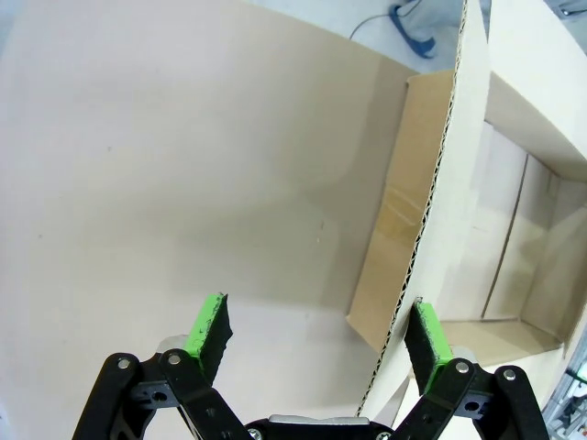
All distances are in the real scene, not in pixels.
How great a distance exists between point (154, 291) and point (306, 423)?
22.4cm

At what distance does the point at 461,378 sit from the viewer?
3.53 inches

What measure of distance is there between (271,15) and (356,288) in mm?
270

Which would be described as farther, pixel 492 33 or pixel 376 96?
pixel 376 96

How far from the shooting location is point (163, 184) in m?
0.250

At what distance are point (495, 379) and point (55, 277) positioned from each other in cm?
31.1

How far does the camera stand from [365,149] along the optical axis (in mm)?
298

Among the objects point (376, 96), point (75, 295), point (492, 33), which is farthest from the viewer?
point (376, 96)

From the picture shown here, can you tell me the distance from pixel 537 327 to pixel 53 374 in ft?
2.110

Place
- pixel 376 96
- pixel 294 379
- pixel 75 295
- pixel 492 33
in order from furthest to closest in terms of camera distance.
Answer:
pixel 294 379 > pixel 376 96 > pixel 75 295 > pixel 492 33

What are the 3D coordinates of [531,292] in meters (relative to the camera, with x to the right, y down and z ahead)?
(0.383, 0.110, 0.433)

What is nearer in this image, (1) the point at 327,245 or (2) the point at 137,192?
(2) the point at 137,192

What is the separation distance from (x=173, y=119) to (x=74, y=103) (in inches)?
3.40

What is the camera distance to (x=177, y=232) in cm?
26.2

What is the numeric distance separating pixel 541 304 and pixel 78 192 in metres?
0.610

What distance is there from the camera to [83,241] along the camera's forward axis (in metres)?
0.238

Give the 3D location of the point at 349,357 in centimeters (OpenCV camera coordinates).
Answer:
(6.2, 14.7, 34.7)

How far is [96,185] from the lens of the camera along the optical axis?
233 millimetres

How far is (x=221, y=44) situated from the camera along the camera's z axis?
0.239 metres

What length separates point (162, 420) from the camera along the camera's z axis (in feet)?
0.962

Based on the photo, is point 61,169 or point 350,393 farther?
point 350,393

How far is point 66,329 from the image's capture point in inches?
9.67

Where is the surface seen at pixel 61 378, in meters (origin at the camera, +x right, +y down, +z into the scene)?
(-0.233, 0.154, 0.251)
